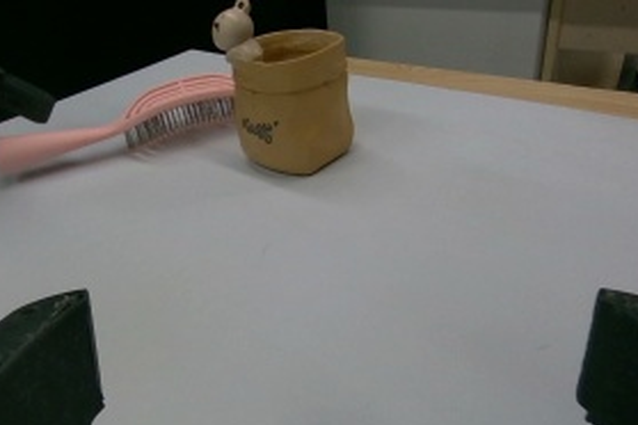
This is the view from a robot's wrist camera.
The gripper's maximum opening is 200 mm. Is the tan cup too wide to go between the fingers? True or false?
false
As the camera sees it, how much left or right, up or down, and forward or back does the hairbrush at 186,106 need to travel to get to the tan cup at 293,119?
right by 92 mm; down by 46 mm; back by 111 mm
